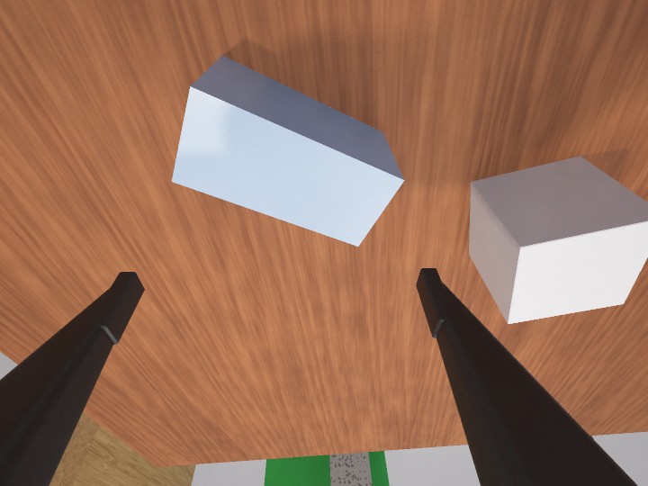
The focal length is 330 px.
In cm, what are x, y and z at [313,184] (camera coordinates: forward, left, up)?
(12.9, 0.4, 2.3)

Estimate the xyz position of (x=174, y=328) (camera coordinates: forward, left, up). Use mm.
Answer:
(267, 123, -71)

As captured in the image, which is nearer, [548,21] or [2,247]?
[548,21]

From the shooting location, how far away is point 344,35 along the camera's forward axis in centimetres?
13.9

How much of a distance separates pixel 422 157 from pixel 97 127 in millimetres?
166

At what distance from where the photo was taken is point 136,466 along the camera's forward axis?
1.067 m

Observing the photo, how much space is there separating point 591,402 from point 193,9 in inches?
20.84

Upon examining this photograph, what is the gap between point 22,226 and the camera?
0.647 ft

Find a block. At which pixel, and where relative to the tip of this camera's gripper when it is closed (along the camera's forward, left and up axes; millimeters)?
[283,154], offset (20, 2, 44)

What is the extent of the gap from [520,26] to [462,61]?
0.025 m

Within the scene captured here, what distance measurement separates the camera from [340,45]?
0.465 ft

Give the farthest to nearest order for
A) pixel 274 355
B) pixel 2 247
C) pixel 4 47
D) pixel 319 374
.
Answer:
pixel 319 374 > pixel 274 355 > pixel 2 247 > pixel 4 47

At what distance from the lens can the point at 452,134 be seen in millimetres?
169

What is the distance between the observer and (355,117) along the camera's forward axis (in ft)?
0.531

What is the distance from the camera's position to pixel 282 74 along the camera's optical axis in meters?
0.148

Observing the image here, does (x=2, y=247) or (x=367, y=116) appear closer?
(x=367, y=116)

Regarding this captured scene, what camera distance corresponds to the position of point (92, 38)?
5.39 inches

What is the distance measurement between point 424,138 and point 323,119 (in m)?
0.060
